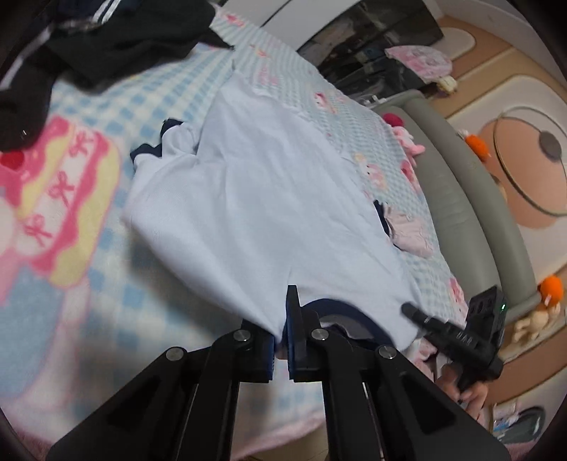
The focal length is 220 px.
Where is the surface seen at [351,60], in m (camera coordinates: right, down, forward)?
(0.682, -1.622, 1.463)

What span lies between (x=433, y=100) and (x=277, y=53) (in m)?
1.261

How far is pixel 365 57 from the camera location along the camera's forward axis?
142.3 centimetres

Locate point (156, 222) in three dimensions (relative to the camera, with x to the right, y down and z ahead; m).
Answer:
(-0.067, -0.007, 0.107)

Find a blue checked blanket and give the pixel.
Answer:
(70,283)

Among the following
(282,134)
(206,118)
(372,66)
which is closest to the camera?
(206,118)

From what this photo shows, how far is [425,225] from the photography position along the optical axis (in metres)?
0.714

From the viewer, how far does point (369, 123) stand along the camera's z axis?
2.988 feet

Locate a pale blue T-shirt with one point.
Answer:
(265, 199)

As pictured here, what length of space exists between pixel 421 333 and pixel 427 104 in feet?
5.385

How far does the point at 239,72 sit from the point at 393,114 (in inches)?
48.29

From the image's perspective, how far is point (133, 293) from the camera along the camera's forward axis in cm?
10.5

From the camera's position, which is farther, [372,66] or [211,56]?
[372,66]

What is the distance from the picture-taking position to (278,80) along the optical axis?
1.718 ft

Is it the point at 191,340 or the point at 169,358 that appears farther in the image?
the point at 191,340

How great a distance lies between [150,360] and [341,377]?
0.337 feet

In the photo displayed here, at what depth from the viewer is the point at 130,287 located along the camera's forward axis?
106 mm

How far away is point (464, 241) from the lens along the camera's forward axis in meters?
0.714

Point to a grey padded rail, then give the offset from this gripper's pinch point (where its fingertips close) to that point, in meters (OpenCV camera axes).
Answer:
(458, 199), offset (0.885, -0.210, 0.664)

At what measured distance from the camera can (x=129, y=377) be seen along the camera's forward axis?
8.2cm
